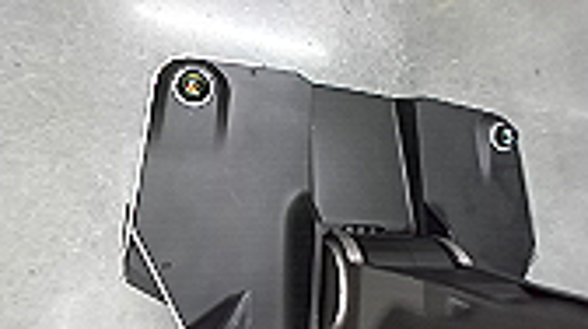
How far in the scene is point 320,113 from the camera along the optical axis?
0.532 meters

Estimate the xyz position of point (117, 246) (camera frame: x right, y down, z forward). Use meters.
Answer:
(-0.366, 0.171, 0.657)

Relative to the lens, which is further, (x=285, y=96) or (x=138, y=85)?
(x=138, y=85)

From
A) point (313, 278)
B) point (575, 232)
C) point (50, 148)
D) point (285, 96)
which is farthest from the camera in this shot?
point (575, 232)

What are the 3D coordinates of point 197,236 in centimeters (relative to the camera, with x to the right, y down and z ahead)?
(-12.0, 9.0, 39.6)

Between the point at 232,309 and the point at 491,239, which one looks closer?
the point at 232,309

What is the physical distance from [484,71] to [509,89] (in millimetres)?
107

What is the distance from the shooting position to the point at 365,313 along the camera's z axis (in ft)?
1.068

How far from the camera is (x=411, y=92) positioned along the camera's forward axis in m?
0.913

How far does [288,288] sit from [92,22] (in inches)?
27.61

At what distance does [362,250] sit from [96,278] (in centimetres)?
57.3

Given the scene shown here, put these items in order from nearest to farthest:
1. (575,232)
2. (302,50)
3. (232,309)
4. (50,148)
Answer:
(232,309)
(50,148)
(302,50)
(575,232)

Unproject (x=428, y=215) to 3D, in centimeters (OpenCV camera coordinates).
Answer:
(21.4, 8.1, 50.5)

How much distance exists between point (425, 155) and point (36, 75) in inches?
30.66

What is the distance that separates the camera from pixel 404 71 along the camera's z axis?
35.95 inches

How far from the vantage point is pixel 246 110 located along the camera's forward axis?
44.9cm

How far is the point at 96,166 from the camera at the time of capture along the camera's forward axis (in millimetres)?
663

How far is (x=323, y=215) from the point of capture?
471mm

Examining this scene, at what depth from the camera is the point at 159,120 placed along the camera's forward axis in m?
0.413

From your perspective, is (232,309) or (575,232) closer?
(232,309)

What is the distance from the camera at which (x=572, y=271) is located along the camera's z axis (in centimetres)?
102.0

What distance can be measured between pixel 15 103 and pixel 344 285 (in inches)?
28.32

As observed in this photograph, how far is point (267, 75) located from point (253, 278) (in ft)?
0.936
